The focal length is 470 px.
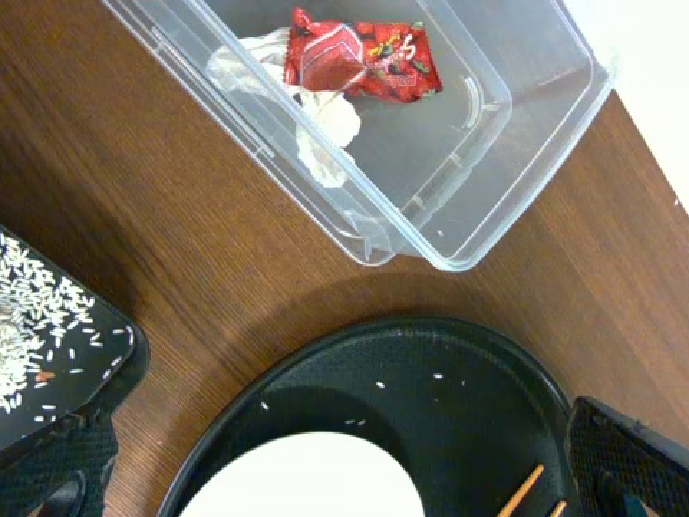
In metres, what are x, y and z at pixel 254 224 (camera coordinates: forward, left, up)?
(0.312, 0.060, 0.022)

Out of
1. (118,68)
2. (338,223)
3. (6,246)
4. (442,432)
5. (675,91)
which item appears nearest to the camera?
(6,246)

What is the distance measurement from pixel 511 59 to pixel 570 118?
8.6 cm

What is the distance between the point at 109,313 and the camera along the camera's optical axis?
0.271 metres

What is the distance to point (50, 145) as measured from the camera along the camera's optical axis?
0.877 feet

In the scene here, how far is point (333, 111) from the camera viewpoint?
11.84 inches

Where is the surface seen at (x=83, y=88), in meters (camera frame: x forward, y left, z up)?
(0.273, 0.153, 0.100)

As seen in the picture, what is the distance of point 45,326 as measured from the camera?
0.864 feet

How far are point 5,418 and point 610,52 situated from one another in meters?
0.416

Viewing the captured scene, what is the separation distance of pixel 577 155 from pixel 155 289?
370 millimetres

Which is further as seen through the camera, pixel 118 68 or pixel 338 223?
pixel 338 223

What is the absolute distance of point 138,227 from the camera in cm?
28.6

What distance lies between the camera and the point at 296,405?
321mm

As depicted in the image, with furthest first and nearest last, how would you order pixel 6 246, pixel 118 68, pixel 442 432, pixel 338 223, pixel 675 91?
pixel 675 91, pixel 442 432, pixel 338 223, pixel 118 68, pixel 6 246

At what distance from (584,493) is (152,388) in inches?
10.36

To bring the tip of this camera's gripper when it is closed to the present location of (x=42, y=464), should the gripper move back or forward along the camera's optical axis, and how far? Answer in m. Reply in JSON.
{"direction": "back", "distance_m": 0.022}

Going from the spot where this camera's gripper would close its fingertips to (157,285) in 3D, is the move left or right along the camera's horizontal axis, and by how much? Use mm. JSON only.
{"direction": "left", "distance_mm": 116}

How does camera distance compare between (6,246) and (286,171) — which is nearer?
(6,246)

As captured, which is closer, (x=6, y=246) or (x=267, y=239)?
(x=6, y=246)

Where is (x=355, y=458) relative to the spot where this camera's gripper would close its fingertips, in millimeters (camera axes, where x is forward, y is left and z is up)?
(234, -8, -108)

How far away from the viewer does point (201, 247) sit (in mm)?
299

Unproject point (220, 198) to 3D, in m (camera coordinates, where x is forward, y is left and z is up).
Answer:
(0.303, 0.081, 0.039)

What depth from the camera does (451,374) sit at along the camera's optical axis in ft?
1.202

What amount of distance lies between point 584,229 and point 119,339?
0.389m

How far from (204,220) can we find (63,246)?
8.1cm

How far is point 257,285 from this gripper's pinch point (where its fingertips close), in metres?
0.226

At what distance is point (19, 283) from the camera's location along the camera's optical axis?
25.8 centimetres
